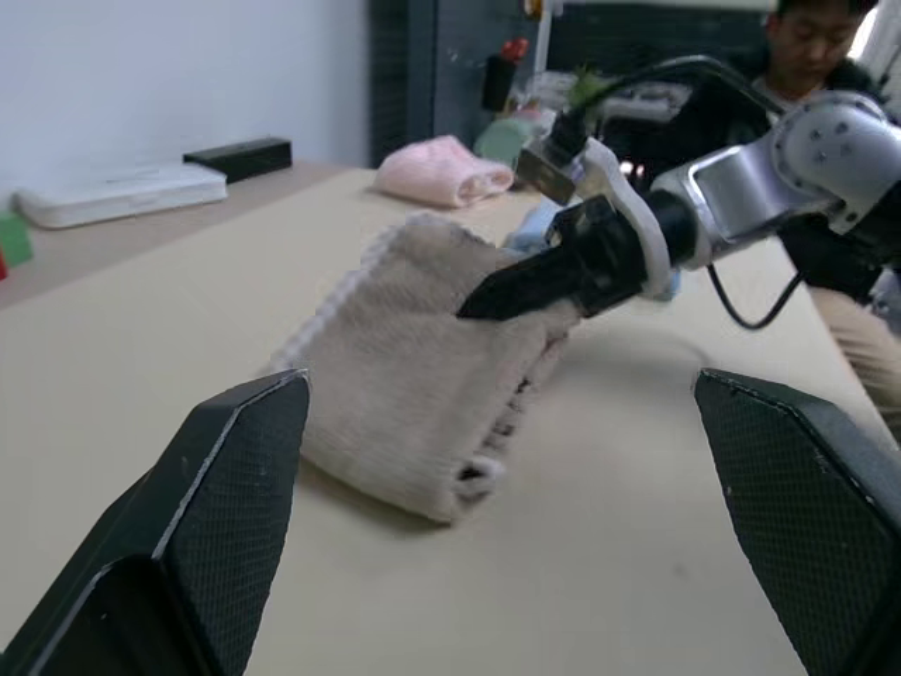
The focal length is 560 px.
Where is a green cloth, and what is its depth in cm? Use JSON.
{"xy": [14, 228], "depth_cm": 45.5}
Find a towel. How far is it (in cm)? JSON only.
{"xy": [424, 390], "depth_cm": 27.9}
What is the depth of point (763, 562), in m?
0.079
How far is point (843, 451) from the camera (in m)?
0.066
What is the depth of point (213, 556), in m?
0.065
